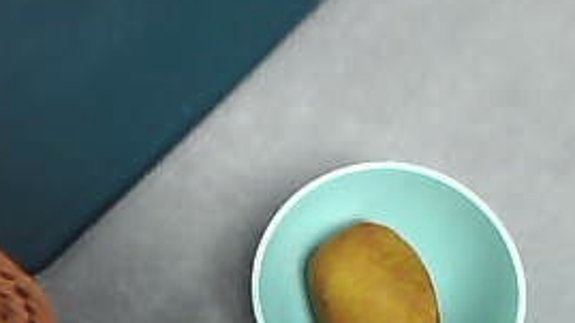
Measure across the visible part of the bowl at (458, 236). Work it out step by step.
Physical size ≈ 12.1 cm
Edges: (253, 293), (524, 293)
Apparent size = 524 - 253 = 271 px
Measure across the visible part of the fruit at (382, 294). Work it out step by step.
Physical size ≈ 5.5 cm
Edges: (317, 320), (428, 276)
Apparent size = sqrt((428 - 317)^2 + (320 - 276)^2) = 119 px
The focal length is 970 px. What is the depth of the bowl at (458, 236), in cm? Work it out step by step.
Distance from the camera = focal length * physical size / apparent size = 970 * 12.1 / 271 = 43.3 cm
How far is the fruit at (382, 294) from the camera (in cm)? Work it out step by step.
Distance from the camera = focal length * physical size / apparent size = 970 * 5.5 / 119 = 44.8 cm
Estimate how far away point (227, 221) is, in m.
0.495
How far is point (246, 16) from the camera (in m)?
0.542
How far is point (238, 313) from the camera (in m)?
0.476
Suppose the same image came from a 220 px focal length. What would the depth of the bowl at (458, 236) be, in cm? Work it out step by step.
Distance from the camera = focal length * physical size / apparent size = 220 * 12.1 / 271 = 9.8 cm
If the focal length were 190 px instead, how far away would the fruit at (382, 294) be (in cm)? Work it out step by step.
Distance from the camera = focal length * physical size / apparent size = 190 * 5.5 / 119 = 8.8 cm
